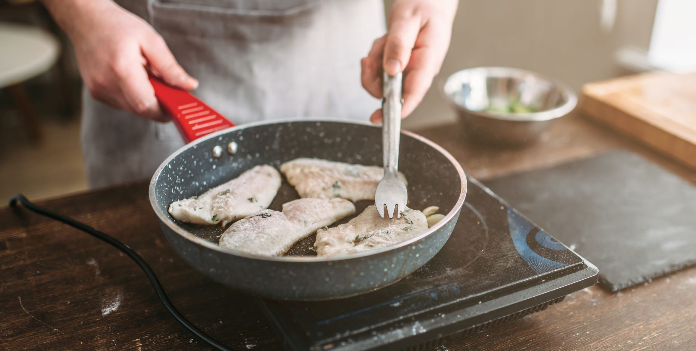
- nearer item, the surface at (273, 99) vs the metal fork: metal fork
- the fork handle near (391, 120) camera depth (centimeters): 52.4
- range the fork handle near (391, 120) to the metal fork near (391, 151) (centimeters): 2.8
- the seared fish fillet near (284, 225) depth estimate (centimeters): 51.4
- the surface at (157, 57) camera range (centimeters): 61.6
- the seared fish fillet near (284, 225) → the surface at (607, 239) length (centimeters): 32.7
